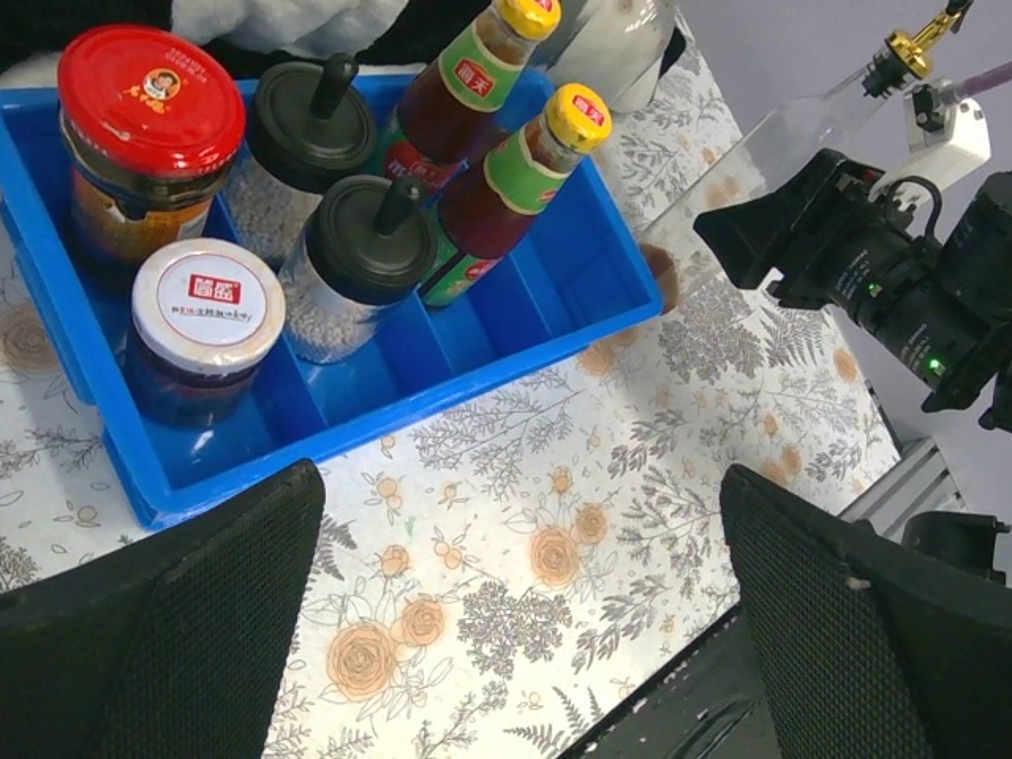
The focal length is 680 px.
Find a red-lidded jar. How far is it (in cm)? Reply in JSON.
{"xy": [151, 98], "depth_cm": 26.3}
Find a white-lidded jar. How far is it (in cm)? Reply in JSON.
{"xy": [206, 299], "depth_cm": 29.1}
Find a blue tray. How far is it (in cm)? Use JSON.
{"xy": [570, 291], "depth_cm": 53.0}
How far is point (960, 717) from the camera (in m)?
0.067
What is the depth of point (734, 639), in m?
0.534
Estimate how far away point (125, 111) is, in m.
0.256
